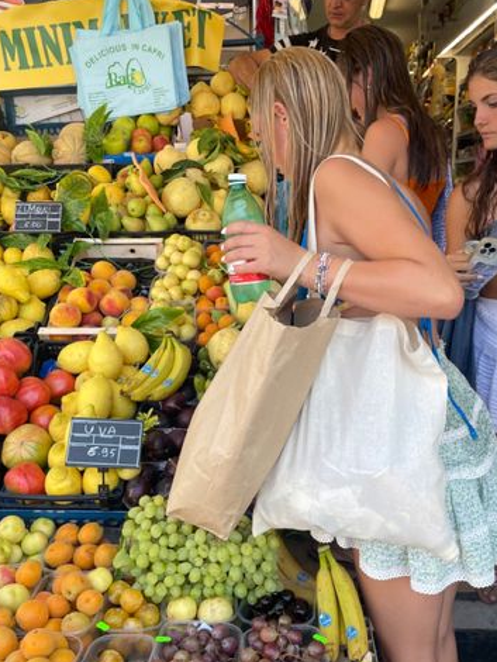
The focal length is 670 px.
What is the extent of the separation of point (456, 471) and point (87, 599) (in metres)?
0.98

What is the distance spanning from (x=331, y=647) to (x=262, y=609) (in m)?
0.20

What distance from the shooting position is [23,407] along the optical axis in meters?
2.29

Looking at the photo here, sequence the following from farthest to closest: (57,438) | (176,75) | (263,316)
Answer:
1. (176,75)
2. (57,438)
3. (263,316)

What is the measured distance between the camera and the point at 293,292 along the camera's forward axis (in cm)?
135

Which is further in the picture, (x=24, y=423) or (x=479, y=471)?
(x=24, y=423)

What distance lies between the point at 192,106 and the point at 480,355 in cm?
215

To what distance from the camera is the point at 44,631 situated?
62.7 inches

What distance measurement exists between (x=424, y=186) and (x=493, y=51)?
701 millimetres

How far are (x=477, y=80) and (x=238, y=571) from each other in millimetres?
1720

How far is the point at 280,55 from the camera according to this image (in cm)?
141

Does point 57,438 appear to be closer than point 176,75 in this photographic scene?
Yes

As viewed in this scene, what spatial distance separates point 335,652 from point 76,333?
1512 millimetres

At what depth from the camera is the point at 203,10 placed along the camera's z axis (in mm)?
3589

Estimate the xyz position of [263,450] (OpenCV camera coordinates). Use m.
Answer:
(0.03, 0.24, 1.34)

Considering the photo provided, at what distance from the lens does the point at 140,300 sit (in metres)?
2.77

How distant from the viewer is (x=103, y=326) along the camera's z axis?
2678 millimetres

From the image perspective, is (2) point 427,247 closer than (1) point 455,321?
Yes

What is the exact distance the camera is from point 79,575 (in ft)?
5.89

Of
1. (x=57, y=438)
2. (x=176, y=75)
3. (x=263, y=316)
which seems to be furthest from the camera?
(x=176, y=75)

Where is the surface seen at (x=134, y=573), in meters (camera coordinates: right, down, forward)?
(-0.31, 0.65, 1.79)

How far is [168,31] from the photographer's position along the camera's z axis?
3.36 meters

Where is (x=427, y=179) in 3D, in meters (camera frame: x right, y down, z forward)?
(0.75, -0.64, 2.81)
